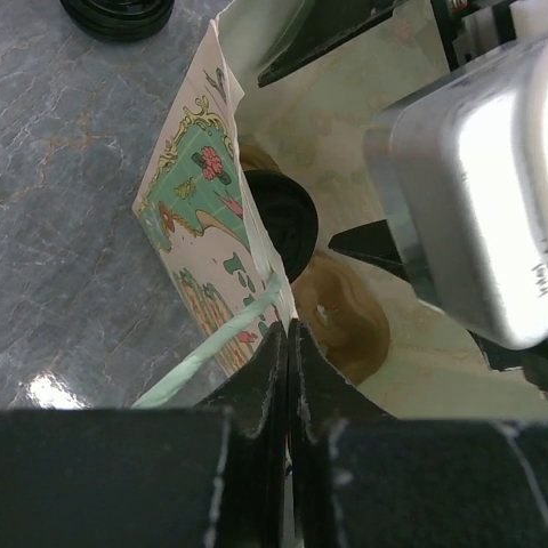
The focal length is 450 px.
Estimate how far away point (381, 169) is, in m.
0.074
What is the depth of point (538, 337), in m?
0.068
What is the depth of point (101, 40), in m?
0.366
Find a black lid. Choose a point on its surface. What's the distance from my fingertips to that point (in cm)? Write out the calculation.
Where the fingertips would meet: at (289, 331), depth ≈ 14.9 cm
Black lid: at (111, 19), depth ≈ 33.0 cm
Ahead = object depth - fingertip depth = 33.0 - 14.9 = 18.1 cm
Right of the fingertips ≈ -13.5 cm
Down from the fingertips ≈ -20.9 cm
Distance = sqrt(ahead^2 + right^2 + down^2) = sqrt(18.1^2 + (-13.5)^2 + (-20.9)^2) = 30.8 cm
